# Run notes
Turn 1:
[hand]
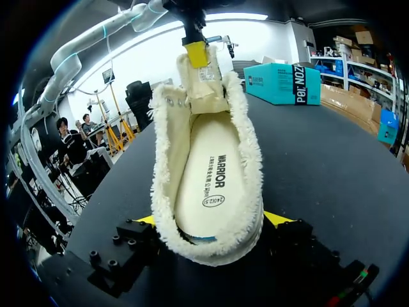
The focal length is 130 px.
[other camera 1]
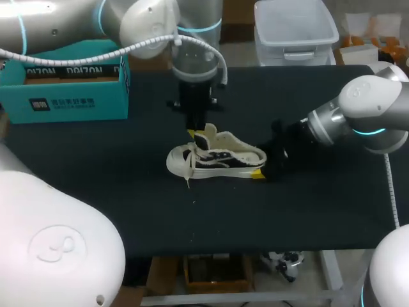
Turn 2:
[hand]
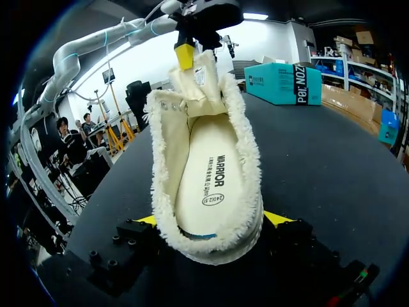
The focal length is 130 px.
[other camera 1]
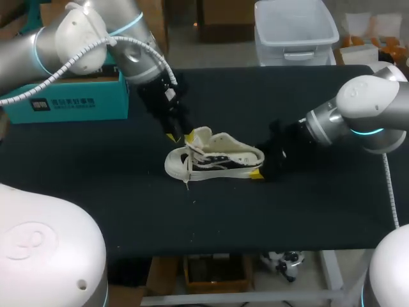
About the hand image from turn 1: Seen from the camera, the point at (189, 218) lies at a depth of 81 mm.
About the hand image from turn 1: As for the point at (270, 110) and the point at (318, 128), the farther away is the point at (270, 110).
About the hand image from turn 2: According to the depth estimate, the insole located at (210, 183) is 107 mm from the camera.
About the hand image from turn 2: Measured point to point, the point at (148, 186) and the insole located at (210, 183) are 105 mm apart.
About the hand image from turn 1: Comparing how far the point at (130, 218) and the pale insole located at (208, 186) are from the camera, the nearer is the pale insole located at (208, 186).
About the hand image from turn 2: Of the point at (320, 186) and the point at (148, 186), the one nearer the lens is the point at (320, 186).
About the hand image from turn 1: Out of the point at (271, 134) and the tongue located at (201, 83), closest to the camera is the tongue located at (201, 83).
